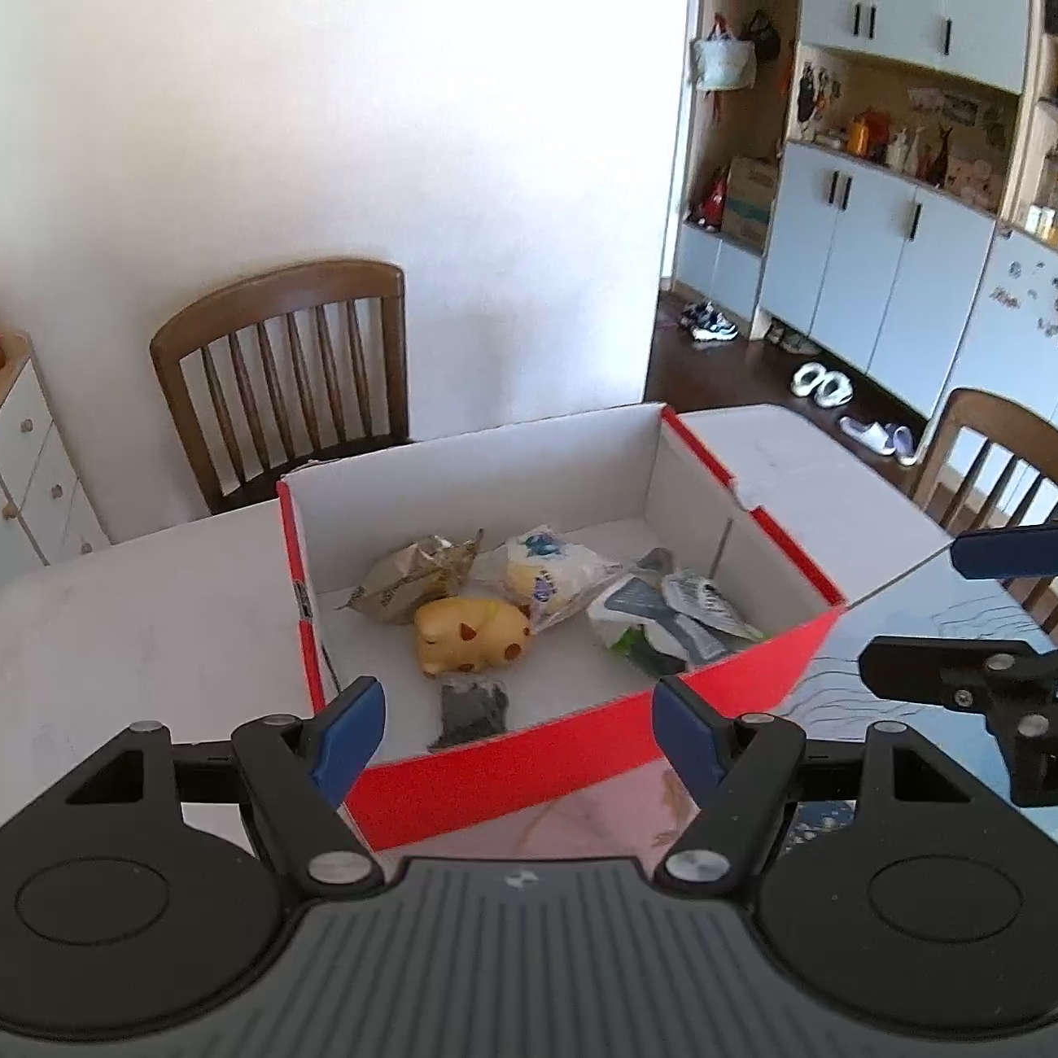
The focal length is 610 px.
Question: Give the position of the yellow toy in the camera frame (x right, y down, z forward), in millimeters.
Answer: (-32, 54, 355)

